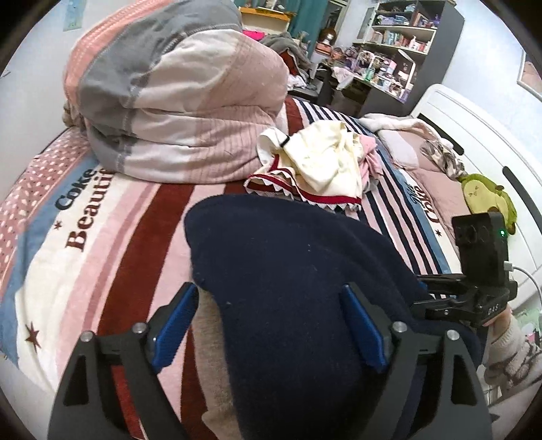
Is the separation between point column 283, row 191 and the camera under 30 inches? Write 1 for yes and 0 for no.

1

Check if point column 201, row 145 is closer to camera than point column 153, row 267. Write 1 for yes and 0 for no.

0

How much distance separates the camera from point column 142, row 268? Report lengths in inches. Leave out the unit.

10.8

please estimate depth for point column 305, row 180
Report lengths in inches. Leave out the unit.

17.8

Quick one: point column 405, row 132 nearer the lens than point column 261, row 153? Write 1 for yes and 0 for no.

0

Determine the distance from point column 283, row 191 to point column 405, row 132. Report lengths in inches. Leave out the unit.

41.0

